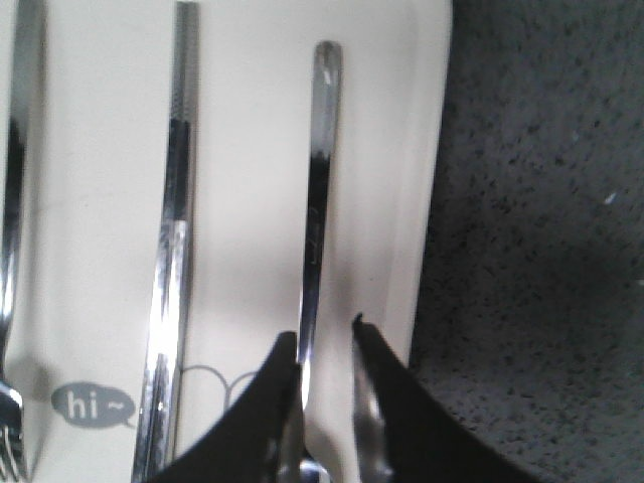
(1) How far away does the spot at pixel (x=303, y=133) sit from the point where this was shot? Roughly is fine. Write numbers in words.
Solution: One hundred seventy-six millimetres.
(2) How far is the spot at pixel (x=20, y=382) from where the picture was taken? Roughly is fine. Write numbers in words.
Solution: One hundred eighty-nine millimetres.
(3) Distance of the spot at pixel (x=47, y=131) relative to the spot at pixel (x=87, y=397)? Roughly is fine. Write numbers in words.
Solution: One hundred millimetres.
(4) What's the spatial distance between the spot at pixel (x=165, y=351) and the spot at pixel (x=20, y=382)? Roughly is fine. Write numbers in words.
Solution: Fifty-eight millimetres.
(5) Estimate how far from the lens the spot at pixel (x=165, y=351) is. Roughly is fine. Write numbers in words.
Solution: One hundred eighty-four millimetres.
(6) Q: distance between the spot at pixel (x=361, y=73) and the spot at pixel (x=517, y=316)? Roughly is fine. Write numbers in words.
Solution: One hundred two millimetres.
